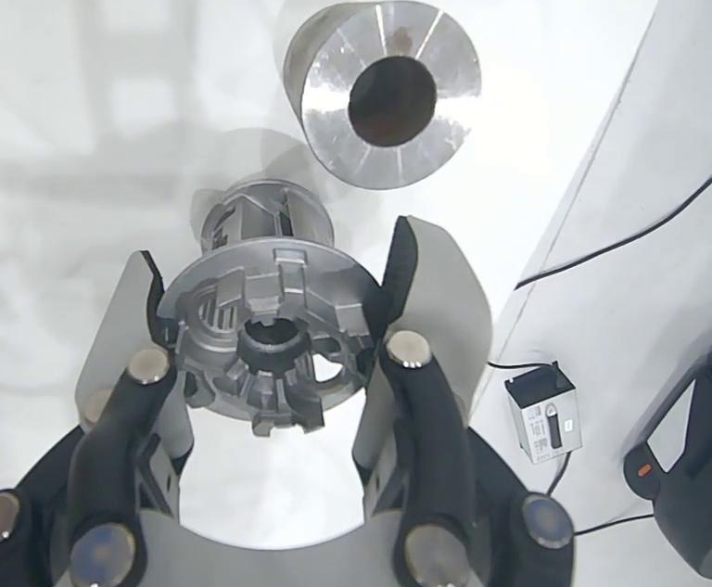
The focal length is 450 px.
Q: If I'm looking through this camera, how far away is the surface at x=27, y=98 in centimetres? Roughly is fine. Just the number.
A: 12
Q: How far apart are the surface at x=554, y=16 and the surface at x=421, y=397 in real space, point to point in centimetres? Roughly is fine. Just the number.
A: 13
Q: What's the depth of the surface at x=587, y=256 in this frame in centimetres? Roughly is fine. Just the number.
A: 92
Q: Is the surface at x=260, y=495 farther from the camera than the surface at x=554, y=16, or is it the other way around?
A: surface at x=260, y=495
